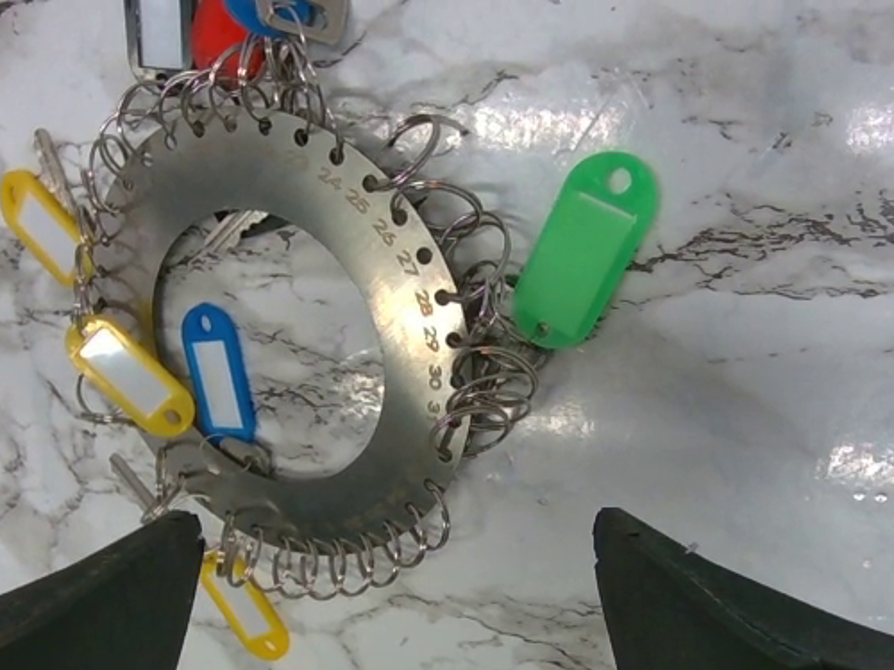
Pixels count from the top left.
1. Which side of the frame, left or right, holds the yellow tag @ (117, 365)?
left
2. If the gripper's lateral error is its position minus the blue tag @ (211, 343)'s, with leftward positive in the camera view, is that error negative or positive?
negative
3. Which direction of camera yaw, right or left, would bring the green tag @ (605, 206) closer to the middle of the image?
right
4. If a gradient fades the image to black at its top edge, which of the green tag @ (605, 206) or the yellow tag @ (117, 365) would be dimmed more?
the green tag
